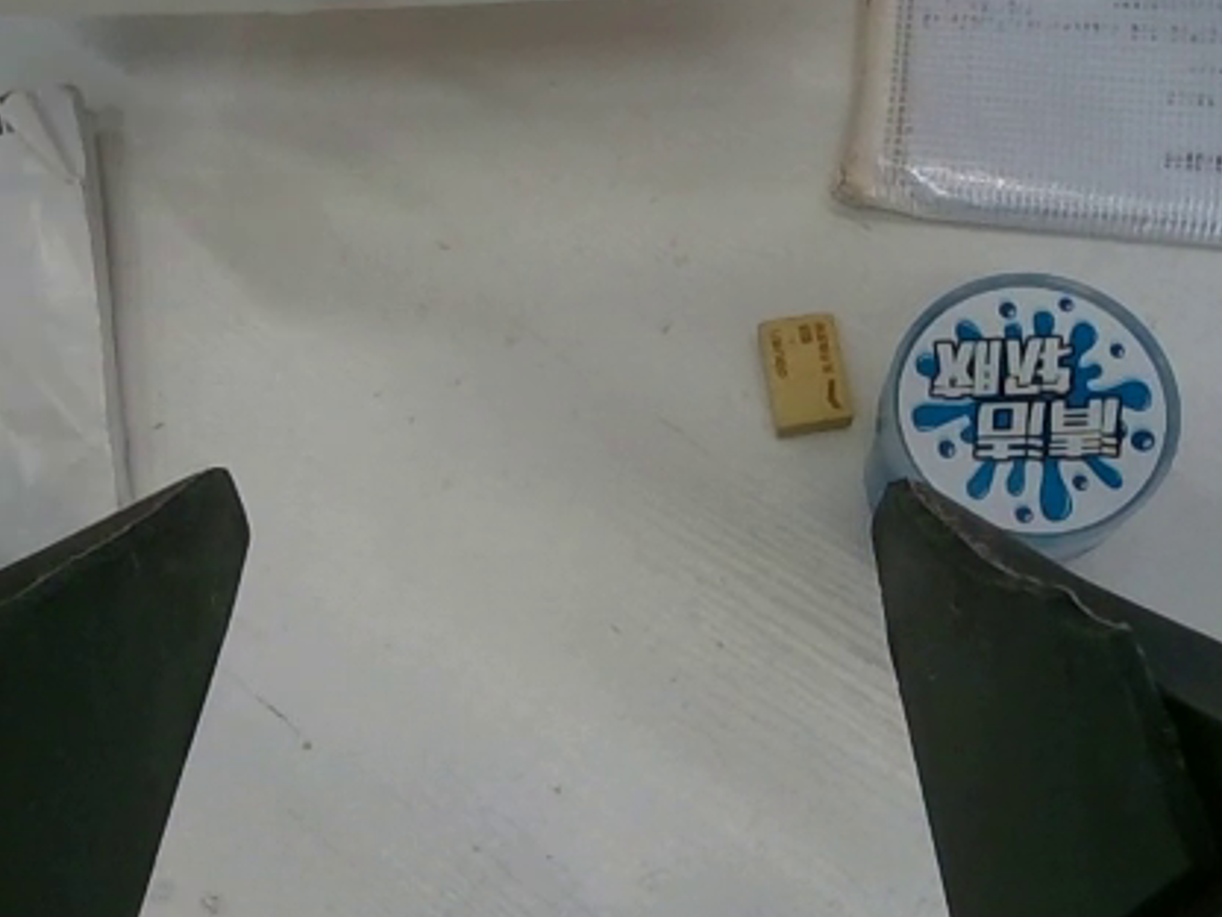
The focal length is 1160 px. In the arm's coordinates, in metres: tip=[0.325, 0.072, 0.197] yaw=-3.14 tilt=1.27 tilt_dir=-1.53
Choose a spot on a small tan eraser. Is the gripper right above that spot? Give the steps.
Small tan eraser: pixel (806, 377)
Going straight down, the gripper lands at: (666, 682)
Error right in the picture ≈ 0.042 m
Error up in the picture ≈ 0.081 m
Picture right, in the arm's axes = (cos(yaw), sin(yaw)) = (cos(-3.14), sin(-3.14)) = (-1.000, -0.002)
Picture up, in the arm's axes = (-sin(yaw), cos(yaw)) = (0.002, -1.000)
Move = error right * picture right + error up * picture up = 0.042 * (-1.000, -0.002) + 0.081 * (0.002, -1.000) = (-0.042, -0.081) m
Target = tip + move = (0.325, 0.072) + (-0.042, -0.081) = (0.283, -0.009) m
Distance to move = sqrt((-0.042)^2 + (-0.081)^2) = 0.091 m
Lined up (within 0.02 m)? 0.091 >= 0.02, so no
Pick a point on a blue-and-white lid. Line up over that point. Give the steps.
Blue-and-white lid: pixel (1026, 407)
Going straight down, the gripper lands at: (666, 682)
Error right in the picture ≈ 0.087 m
Error up in the picture ≈ 0.050 m
Picture right, in the arm's axes = (cos(yaw), sin(yaw)) = (cos(-3.14), sin(-3.14)) = (-1.000, -0.002)
Picture up, in the arm's axes = (-sin(yaw), cos(yaw)) = (0.002, -1.000)
Move = error right * picture right + error up * picture up = 0.087 * (-1.000, -0.002) + 0.050 * (0.002, -1.000) = (-0.087, -0.050) m
Target = tip + move = (0.325, 0.072) + (-0.087, -0.050) = (0.238, 0.022) m
Distance to move = sqrt((-0.087)^2 + (-0.050)^2) = 0.100 m
Lined up before the move (within 0.02 m)? 0.100 >= 0.02, so no
